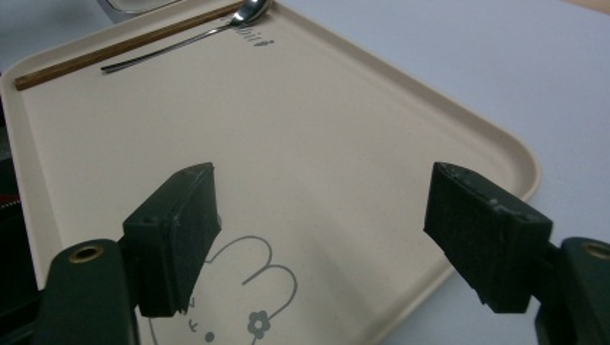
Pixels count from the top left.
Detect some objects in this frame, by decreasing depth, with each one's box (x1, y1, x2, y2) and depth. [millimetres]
1. brown wooden chopstick: [14, 1, 242, 91], 291 mm
2. beige plastic tray: [1, 0, 540, 345], 213 mm

